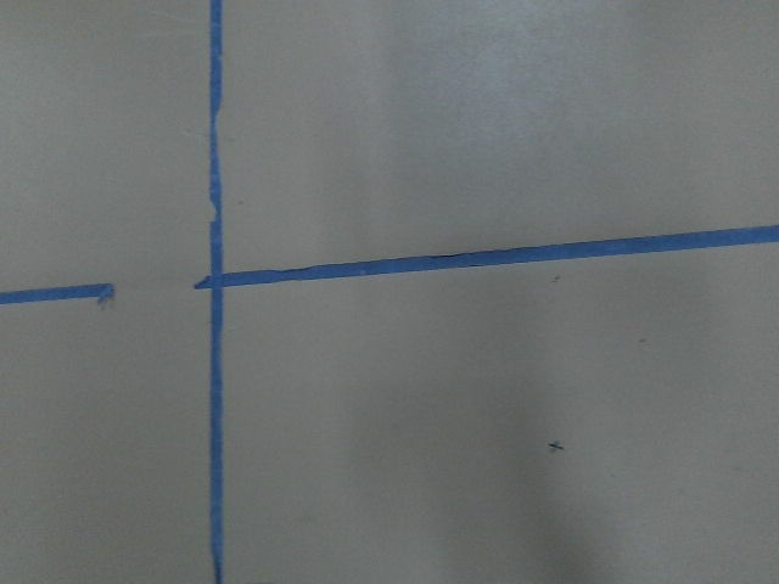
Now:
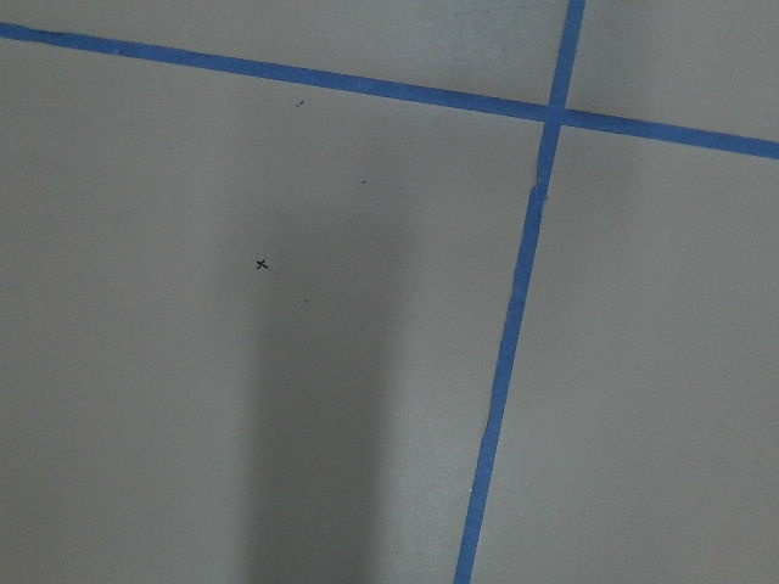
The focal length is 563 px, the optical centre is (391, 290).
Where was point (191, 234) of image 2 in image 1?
[476, 430]
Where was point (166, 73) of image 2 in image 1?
[415, 281]
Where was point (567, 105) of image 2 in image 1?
out of view
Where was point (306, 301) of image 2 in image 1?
[615, 476]
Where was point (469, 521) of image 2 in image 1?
out of view
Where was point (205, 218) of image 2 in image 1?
[486, 412]
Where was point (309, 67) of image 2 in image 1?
[556, 242]
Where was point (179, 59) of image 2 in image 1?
[426, 265]
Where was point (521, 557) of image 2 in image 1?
out of view
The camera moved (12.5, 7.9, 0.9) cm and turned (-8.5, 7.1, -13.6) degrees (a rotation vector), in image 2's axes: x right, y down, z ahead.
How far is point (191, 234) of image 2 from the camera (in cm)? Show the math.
Same point in image 1: (476, 430)
Lens distortion: small
Corrected for the turn = (476, 430) rotated by (8.5, -7.1, 13.6) degrees = (381, 351)
Disparity in x = 381 - 191 = 190 px
Pixels from centre = 381 - 391 = -10 px
Depth = (focal length × move right - pixels from centre × move ahead) / disparity = (563 × 12.5 - (-10) × 0.9) / 190 = (7037.5 - (-9)) / 190 = 7046.5 / 190 = 37.1 cm
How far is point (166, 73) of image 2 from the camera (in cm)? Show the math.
Same point in image 1: (415, 281)
Lens distortion: small
Corrected for the turn = (415, 281) rotated by (8.5, -7.1, 13.6) degrees = (357, 195)
Disparity in x = 357 - 166 = 191 px
Pixels from centre = 357 - 391 = -34 px
Depth = (focal length × move right - pixels from centre × move ahead) / disparity = (563 × 12.5 - (-34) × 0.9) / 191 = (7037.5 - (-30.6)) / 191 = 7068.1 / 191 = 37.0 cm
